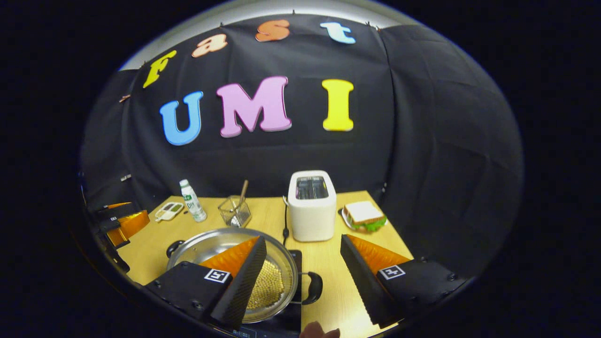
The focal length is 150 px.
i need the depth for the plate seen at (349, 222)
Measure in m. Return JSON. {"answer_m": 0.469}
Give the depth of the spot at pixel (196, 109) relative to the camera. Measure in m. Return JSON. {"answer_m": 0.605}
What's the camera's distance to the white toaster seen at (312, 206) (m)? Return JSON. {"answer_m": 0.364}
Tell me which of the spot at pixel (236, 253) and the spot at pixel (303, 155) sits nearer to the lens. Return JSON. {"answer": "spot at pixel (236, 253)"}
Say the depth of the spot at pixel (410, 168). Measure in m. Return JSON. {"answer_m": 0.720}
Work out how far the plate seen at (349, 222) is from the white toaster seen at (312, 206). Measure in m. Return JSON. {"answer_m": 0.195}
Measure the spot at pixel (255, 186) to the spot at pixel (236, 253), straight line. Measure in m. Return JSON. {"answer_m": 0.748}
